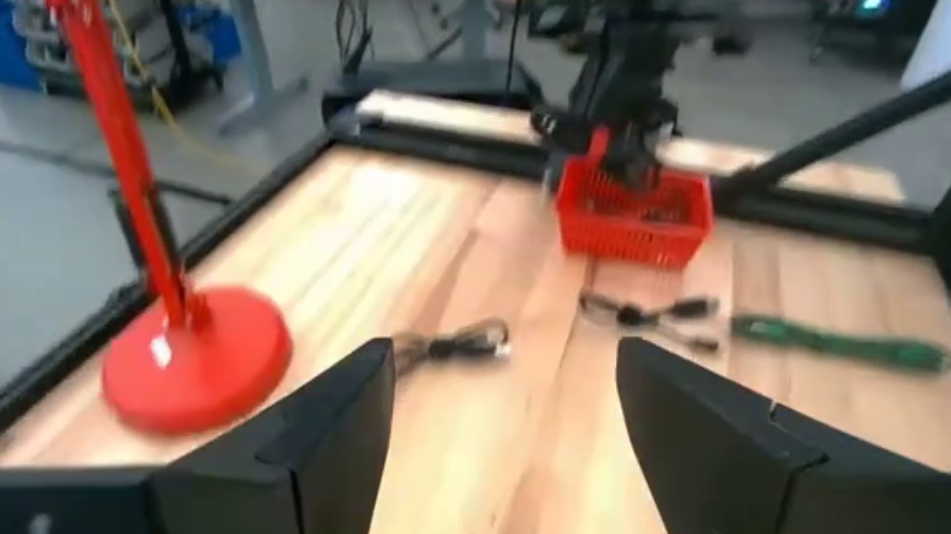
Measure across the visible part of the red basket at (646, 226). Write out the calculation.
True span: about 15.3 cm
Opposite edges: (557, 197), (712, 226)
Apparent span = sqrt((712 - 557)^2 + (226 - 197)^2) = 158 px
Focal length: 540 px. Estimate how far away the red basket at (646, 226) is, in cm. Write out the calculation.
Distance = focal length * true span / apparent span = 540 * 15.3 / 158 = 52.3 cm
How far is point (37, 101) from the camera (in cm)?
306.7
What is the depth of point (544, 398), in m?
0.436
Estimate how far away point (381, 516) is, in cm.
36.4
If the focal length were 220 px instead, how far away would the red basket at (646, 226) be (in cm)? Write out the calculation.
Distance = focal length * true span / apparent span = 220 * 15.3 / 158 = 21.3 cm
